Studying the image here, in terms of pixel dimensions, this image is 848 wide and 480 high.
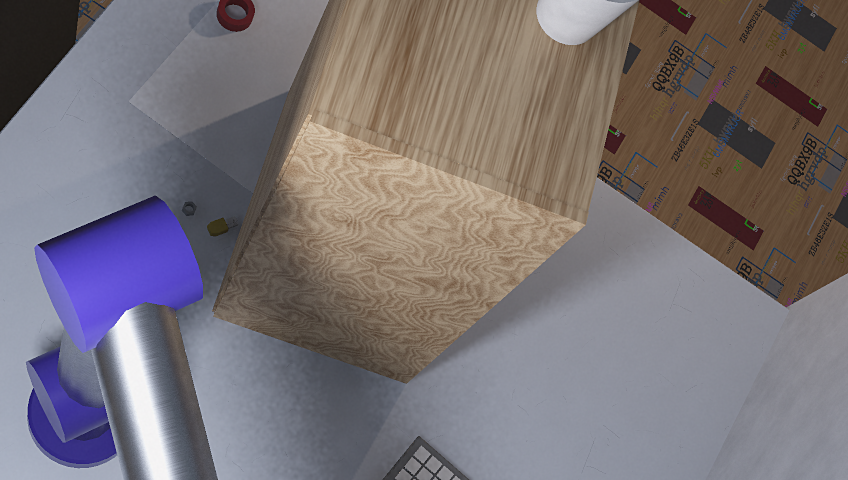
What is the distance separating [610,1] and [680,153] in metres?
1.715

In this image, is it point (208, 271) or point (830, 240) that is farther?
point (830, 240)

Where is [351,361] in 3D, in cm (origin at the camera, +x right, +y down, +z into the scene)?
(-9.1, 15.2, 178.1)

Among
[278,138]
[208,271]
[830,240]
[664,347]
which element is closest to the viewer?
[278,138]

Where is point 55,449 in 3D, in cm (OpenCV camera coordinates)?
(-42.2, 24.0, 162.7)

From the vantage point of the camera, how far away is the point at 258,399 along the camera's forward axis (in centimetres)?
174.7

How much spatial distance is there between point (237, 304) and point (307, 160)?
456mm

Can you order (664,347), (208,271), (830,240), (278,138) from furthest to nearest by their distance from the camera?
1. (830,240)
2. (664,347)
3. (208,271)
4. (278,138)

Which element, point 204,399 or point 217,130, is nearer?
point 204,399

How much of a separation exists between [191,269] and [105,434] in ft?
1.866

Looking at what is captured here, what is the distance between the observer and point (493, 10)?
1.299m

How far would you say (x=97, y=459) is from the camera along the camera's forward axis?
64.49 inches

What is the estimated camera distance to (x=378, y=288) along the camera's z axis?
152.7 cm

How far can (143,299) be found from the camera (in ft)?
3.727

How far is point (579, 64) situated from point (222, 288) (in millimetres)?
588

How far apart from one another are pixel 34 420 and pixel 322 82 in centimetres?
64.1

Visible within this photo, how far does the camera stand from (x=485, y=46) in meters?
1.284

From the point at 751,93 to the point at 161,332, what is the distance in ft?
6.821

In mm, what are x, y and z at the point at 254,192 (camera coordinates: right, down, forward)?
(-214, -60, 1794)

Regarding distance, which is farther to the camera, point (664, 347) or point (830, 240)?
point (830, 240)

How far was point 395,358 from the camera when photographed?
1725 mm

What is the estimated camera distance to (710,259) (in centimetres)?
198.7

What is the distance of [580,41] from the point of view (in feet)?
4.274
